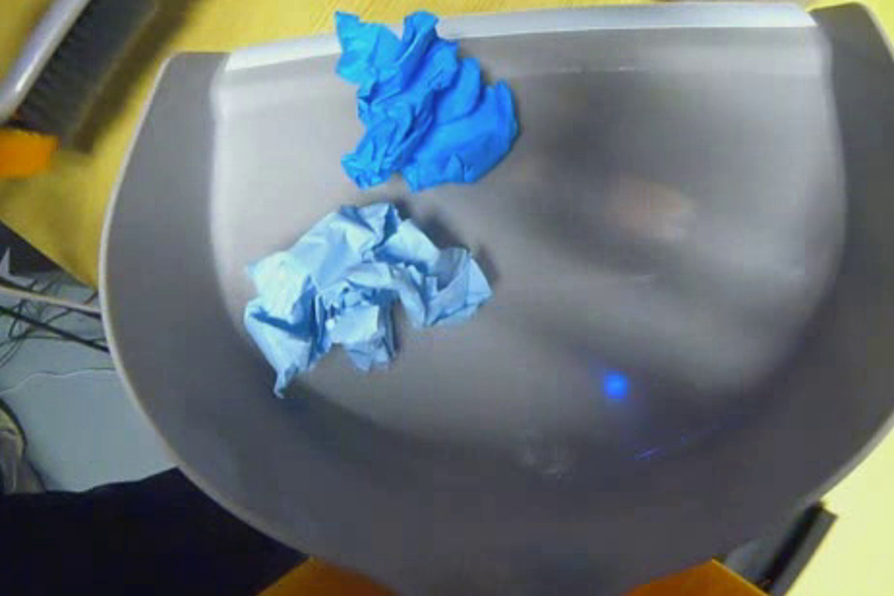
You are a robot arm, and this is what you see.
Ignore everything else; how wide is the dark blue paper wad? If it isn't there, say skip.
1.6 in
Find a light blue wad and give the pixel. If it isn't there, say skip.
(353, 283)
